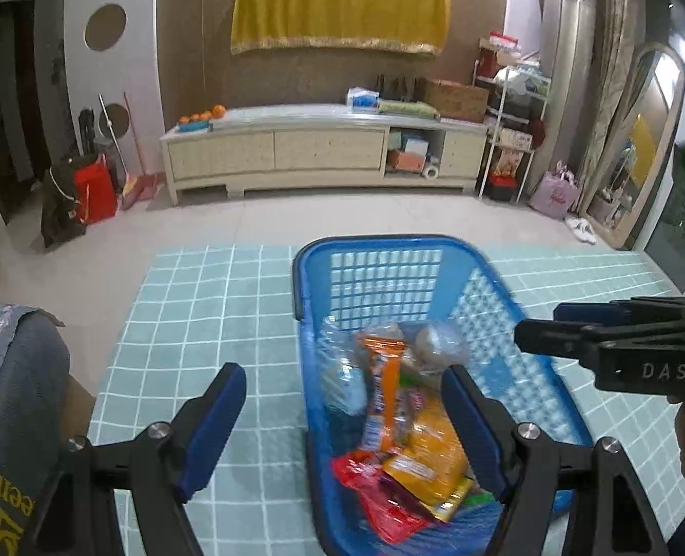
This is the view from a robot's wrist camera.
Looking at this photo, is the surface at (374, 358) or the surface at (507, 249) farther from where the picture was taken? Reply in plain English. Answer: When the surface at (374, 358) and the surface at (507, 249) are compared by camera distance, the farther is the surface at (507, 249).
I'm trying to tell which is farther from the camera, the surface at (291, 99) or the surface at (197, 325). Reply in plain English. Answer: Ranking the surface at (291, 99) and the surface at (197, 325) by depth, the farther comes out as the surface at (291, 99).
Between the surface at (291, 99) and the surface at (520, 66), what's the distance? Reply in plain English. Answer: The vector from the surface at (291, 99) to the surface at (520, 66) has a length of 1.29m.
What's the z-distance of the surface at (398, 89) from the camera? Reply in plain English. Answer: Looking through the camera, the surface at (398, 89) is about 1.53m away.
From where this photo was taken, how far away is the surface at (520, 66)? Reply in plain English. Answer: The camera sees the surface at (520, 66) at a depth of 1.21m.
